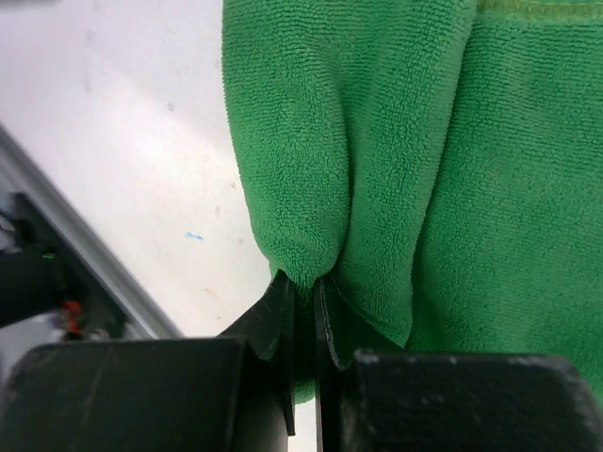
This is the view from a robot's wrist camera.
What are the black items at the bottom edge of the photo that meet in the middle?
Gripper fingers

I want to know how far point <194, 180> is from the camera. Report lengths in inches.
8.9 inches

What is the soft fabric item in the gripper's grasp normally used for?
It is normally used for drying or wiping things.

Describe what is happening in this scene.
A black gripper at the bottom of the view is pinching a green towel and bunching up part of it. The towel lies over a white surface with a few small marks on it. Blurry dark objects can be seen past the surface's edge at the left.

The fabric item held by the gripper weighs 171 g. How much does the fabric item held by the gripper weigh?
171 g

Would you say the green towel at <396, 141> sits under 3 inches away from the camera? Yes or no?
No

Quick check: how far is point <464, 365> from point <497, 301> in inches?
4.2 inches

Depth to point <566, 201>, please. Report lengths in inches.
4.4 inches

